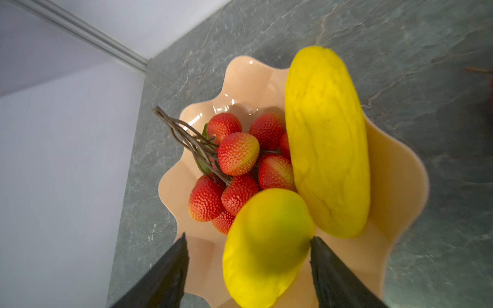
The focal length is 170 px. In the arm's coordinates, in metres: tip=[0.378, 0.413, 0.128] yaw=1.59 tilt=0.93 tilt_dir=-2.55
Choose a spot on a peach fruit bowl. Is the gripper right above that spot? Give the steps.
Peach fruit bowl: at (395, 186)
Where the gripper would land: (258, 242)
Error right in the picture: about 0.072 m
Error up in the picture: about 0.030 m
Picture right, in the arm's axes = (cos(yaw), sin(yaw)) = (cos(1.59), sin(1.59)) = (-0.019, 1.000)
Picture up, in the arm's axes = (-sin(yaw), cos(yaw)) = (-1.000, -0.019)
Move = error right * picture right + error up * picture up = 0.072 * (-0.019, 1.000) + 0.030 * (-1.000, -0.019) = (-0.031, 0.071) m
Target = tip + move = (0.378, 0.413) + (-0.031, 0.071) = (0.347, 0.484) m
Distance to move = sqrt((-0.031)^2 + 0.071^2) = 0.077 m
Lined up (within 0.02 m)? 0.077 >= 0.02, so no
